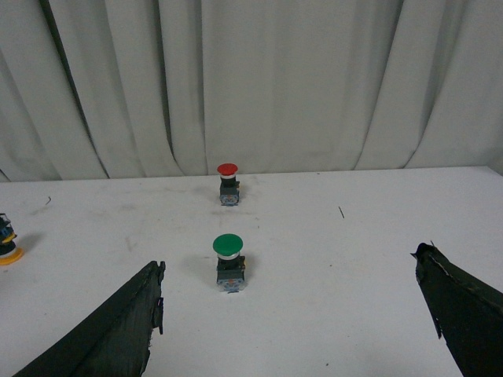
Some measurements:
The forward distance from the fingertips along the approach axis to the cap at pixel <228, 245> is 23.8 centimetres.
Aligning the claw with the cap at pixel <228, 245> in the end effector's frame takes 3.9 centimetres left and 19.1 centimetres down.
